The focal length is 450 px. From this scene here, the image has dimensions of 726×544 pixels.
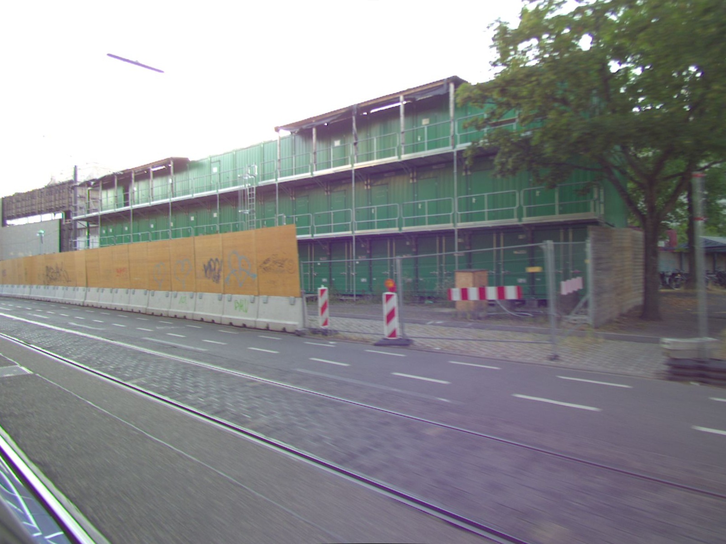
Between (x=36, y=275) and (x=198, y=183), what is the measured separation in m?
14.2

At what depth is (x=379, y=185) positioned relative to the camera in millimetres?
20244

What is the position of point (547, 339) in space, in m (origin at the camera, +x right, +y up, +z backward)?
(3.95, -1.40, -9.53)

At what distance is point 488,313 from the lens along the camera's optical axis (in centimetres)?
1366

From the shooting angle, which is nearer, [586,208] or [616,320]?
[616,320]

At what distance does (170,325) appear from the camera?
51.0 feet

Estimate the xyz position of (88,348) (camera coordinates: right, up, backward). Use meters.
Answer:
(-5.57, -1.52, -9.40)

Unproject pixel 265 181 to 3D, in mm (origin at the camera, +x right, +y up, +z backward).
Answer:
(-5316, 4833, -24995)

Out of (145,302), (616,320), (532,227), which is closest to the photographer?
(616,320)

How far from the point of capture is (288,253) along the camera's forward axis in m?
12.8

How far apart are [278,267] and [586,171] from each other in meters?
10.6

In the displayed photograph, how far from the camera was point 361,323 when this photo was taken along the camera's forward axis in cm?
1383

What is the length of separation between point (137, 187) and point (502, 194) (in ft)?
90.7

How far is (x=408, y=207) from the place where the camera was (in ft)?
63.4

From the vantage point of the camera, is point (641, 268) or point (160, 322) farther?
point (160, 322)

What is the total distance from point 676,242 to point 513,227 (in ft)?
55.1

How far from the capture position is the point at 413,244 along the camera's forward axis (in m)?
19.0

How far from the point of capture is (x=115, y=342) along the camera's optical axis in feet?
33.9

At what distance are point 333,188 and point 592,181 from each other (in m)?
12.2

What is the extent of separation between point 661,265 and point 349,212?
43.3 ft

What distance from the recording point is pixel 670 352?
25.6 feet

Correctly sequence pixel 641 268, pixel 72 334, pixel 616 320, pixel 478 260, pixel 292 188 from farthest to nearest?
1. pixel 292 188
2. pixel 478 260
3. pixel 641 268
4. pixel 72 334
5. pixel 616 320

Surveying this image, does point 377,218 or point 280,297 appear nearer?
point 280,297
